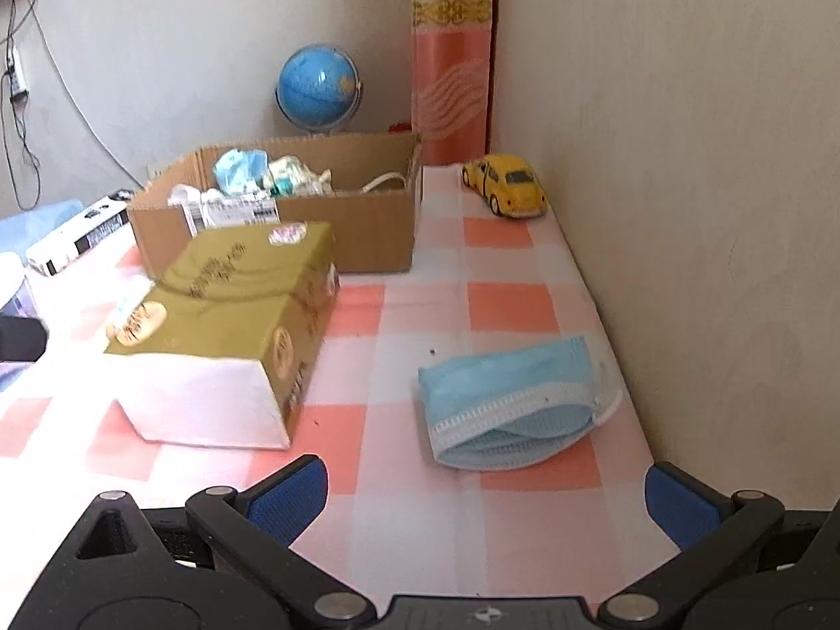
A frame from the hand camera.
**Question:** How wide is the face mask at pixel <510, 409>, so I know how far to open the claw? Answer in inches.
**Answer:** About 2.1 in

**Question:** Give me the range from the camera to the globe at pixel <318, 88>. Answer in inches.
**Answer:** About 37.8 in

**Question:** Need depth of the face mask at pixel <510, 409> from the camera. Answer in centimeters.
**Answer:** About 21.2 cm

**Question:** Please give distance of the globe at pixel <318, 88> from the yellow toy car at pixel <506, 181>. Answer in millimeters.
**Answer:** About 805 mm

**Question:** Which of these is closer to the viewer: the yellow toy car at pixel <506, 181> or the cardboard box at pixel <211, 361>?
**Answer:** The cardboard box

